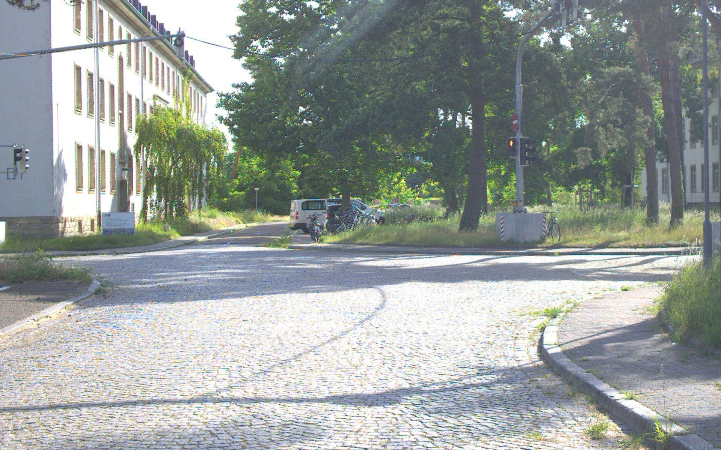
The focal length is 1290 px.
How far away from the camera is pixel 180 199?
72388mm

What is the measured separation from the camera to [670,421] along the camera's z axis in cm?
821

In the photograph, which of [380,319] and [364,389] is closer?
[364,389]

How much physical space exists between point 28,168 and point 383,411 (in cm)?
3515

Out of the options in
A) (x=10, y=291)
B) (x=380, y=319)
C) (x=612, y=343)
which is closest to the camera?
(x=612, y=343)

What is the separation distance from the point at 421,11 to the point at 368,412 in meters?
37.5

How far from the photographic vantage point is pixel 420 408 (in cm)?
969

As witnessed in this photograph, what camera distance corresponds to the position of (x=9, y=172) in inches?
2034

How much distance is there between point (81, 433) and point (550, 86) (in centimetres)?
3593

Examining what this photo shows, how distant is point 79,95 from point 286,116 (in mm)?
11921

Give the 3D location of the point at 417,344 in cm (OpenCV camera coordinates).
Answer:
(65, 134, 1401)

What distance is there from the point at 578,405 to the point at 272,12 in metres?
54.0

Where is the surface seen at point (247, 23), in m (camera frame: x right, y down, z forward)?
(-5.47, -9.69, 63.63)

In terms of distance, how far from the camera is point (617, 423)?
352 inches

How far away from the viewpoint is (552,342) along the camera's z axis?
14.6 metres

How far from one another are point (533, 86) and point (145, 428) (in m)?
33.6

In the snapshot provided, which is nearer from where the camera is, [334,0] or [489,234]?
[489,234]

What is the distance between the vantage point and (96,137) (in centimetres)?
5818

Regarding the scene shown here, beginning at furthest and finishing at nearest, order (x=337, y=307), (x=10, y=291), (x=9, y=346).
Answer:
(x=10, y=291), (x=337, y=307), (x=9, y=346)

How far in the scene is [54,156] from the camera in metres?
51.7

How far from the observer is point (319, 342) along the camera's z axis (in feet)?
46.2

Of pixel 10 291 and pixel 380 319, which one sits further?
pixel 10 291

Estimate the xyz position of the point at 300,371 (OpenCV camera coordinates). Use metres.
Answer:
(-0.53, 1.37, 11.77)
